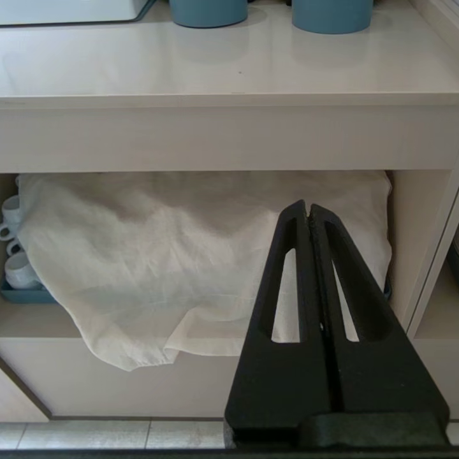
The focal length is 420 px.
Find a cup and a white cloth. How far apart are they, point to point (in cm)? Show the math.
Cup: at (20, 275), depth ≈ 83.3 cm
White cloth: at (148, 241), depth ≈ 76.5 cm
Gap in the image plane ≈ 29.1 cm
Depth gap = 83.3 - 76.5 = 6.8 cm
Distance = sqrt(gap in the image plane^2 + depth gap^2) = sqrt(29.1^2 + 6.8^2) = 29.9 cm
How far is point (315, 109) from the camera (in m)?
0.466
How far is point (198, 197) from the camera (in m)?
0.767
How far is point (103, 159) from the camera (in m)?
0.517
